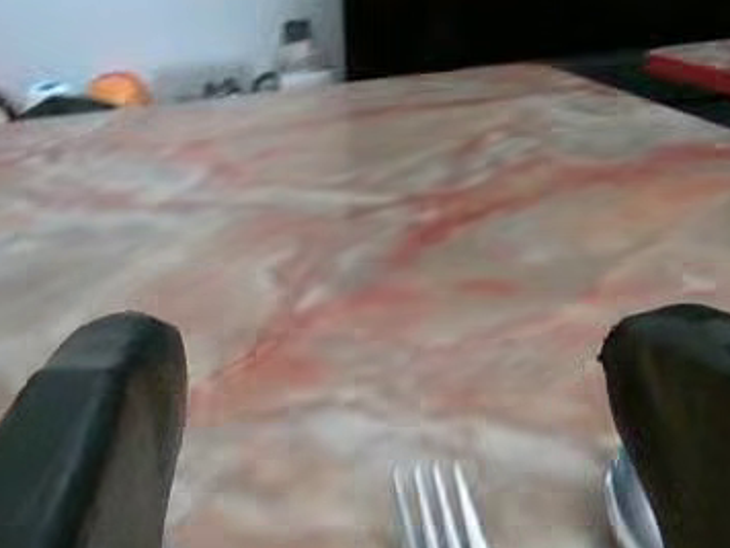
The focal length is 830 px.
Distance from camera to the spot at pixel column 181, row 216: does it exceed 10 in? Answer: yes
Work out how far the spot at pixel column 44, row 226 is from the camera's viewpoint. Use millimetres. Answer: 508
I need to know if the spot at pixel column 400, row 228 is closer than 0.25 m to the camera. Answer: no
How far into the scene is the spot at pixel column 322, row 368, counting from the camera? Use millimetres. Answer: 331
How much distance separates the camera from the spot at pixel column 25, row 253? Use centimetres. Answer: 46.3
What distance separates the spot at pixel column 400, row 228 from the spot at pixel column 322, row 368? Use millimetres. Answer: 162
